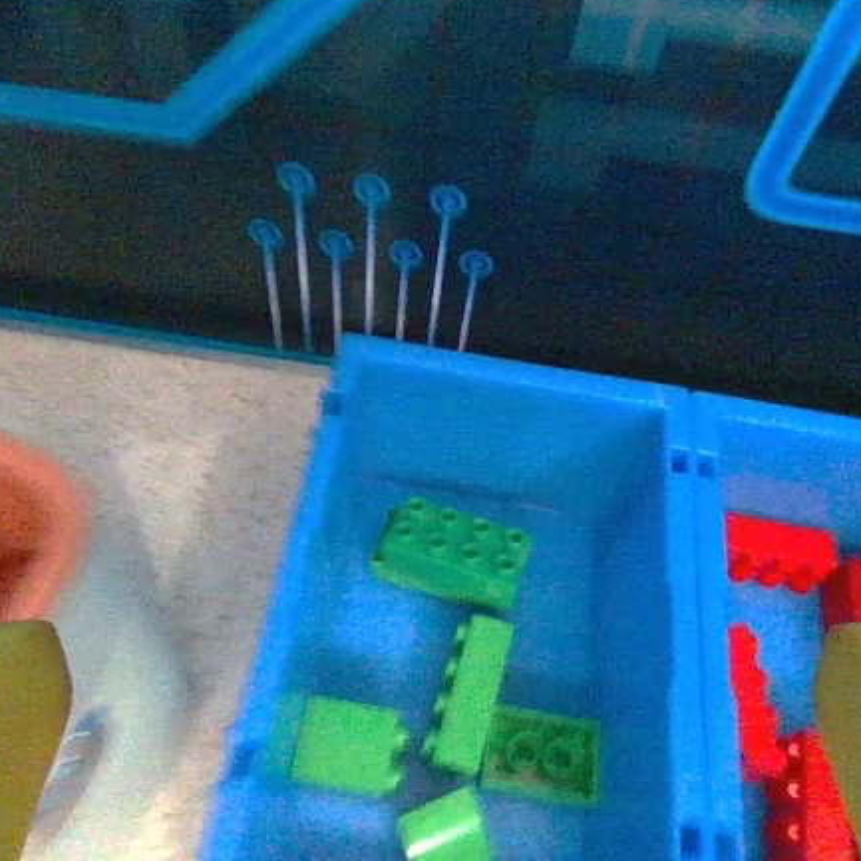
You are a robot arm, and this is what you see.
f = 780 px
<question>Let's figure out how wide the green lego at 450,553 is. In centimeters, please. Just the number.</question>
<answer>4</answer>
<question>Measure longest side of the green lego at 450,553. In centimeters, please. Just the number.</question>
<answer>7</answer>
